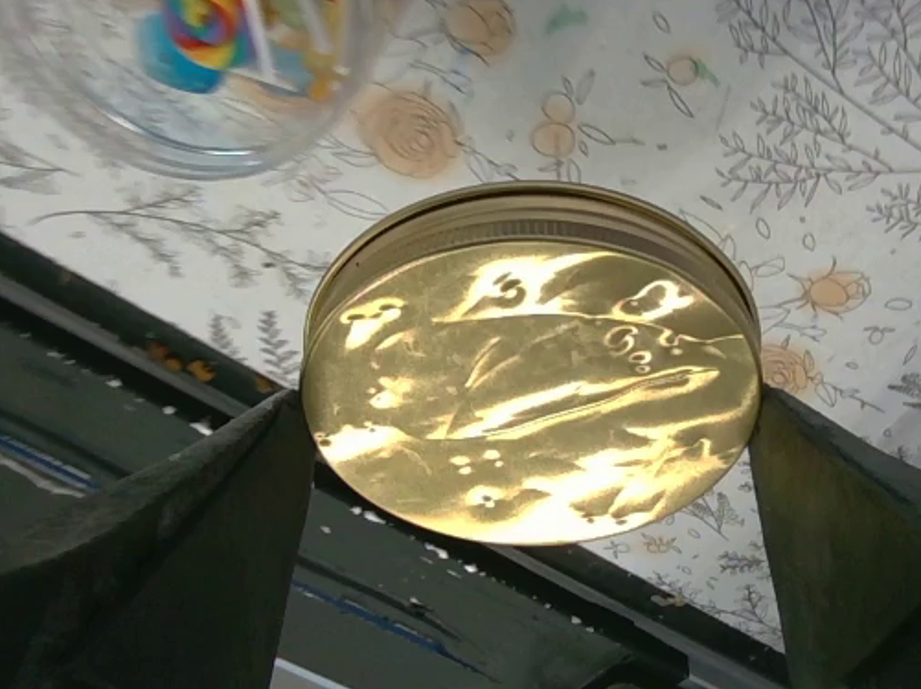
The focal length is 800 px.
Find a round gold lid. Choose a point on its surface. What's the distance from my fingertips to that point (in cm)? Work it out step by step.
Where the fingertips would meet: pixel (530, 404), depth ~ 14.9 cm
Round gold lid: pixel (534, 362), depth ~ 13.1 cm
Forward = object depth - fingertip depth = 13.1 - 14.9 = -1.8 cm
Right of the fingertips ~ 0.1 cm
Down from the fingertips ~ -0.9 cm
Distance = sqrt(forward**2 + right**2 + down**2) = sqrt((-1.8)**2 + 0.1**2 + (-0.9)**2) = 2.0 cm
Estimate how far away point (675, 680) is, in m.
0.383
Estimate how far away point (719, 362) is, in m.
0.133
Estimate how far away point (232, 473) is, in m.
0.107
